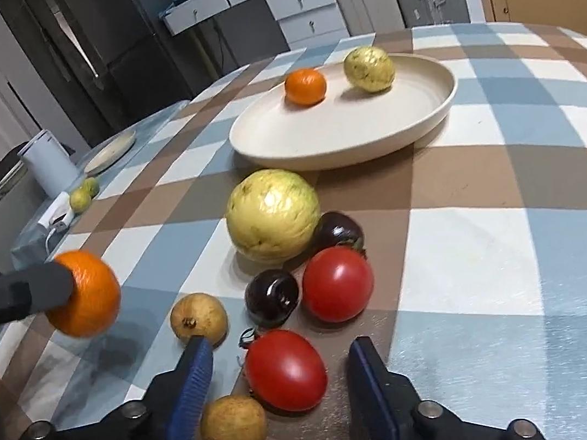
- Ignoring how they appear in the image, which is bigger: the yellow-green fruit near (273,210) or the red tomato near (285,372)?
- the yellow-green fruit
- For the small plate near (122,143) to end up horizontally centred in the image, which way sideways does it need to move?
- right
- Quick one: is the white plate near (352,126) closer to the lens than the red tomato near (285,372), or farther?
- farther
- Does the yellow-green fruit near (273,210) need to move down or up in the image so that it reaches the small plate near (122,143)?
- up
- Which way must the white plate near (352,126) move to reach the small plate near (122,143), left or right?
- left
